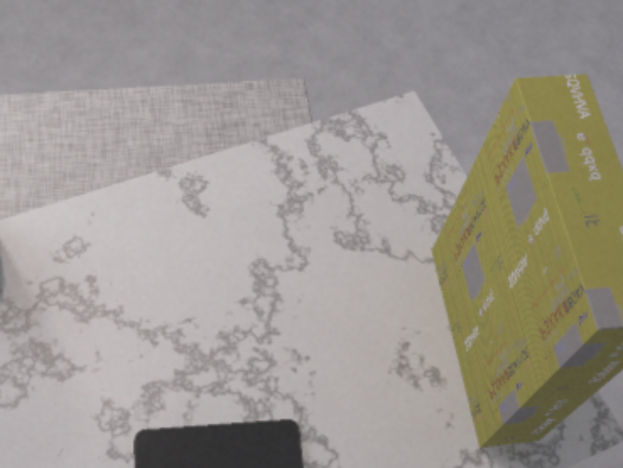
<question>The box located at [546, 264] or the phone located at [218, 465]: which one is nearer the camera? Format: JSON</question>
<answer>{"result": "box"}</answer>
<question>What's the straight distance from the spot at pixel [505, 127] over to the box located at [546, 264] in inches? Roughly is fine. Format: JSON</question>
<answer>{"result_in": 5}</answer>
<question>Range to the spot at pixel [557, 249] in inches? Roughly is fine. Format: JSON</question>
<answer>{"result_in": 24}</answer>
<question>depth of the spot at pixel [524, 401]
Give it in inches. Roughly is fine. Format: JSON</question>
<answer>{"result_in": 27}</answer>
